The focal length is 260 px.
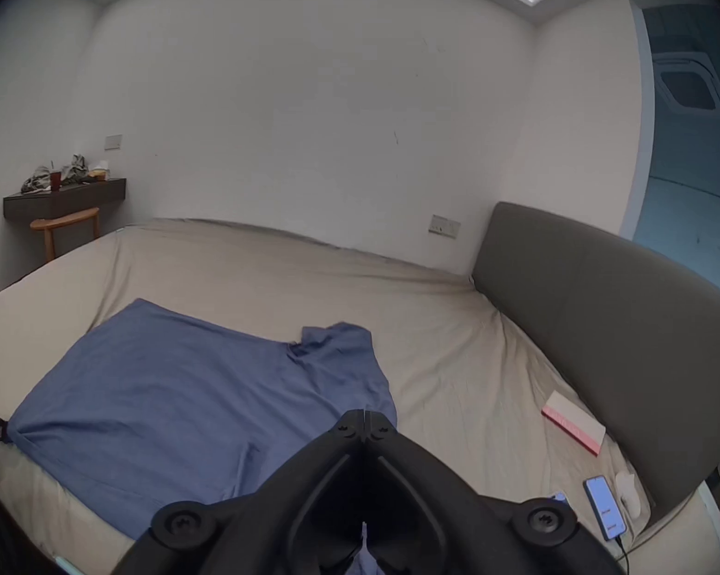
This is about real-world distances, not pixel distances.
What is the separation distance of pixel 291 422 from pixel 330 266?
786 mm

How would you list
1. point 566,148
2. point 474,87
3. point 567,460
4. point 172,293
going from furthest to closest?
point 474,87
point 566,148
point 172,293
point 567,460

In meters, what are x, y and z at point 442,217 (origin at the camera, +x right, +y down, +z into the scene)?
(0.465, -0.401, 1.407)

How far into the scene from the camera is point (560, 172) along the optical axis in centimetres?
91.4

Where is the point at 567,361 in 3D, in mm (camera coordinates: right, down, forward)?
(693, 234, 676)

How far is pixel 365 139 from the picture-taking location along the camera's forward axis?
4.031ft

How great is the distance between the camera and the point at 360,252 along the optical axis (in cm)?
142.8

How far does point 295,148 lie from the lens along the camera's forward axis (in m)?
1.23

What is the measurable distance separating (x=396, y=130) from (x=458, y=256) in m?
0.80

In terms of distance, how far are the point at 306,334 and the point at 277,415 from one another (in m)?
0.24

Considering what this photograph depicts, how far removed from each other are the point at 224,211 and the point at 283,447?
4.479 feet

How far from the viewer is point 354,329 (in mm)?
675

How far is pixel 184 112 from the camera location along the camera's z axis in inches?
42.13

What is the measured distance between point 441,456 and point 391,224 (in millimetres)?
1219

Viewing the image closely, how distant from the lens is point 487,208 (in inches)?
54.72

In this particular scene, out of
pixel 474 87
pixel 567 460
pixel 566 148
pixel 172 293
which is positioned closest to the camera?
pixel 567 460

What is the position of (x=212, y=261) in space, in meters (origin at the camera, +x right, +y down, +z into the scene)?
(-0.548, -0.104, 0.884)

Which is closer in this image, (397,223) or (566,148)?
(566,148)

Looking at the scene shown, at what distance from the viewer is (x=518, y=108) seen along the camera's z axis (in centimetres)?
114.2

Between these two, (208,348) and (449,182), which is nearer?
(208,348)

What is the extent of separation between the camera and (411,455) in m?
0.07

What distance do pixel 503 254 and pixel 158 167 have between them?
200.3 cm

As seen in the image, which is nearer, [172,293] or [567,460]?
[567,460]
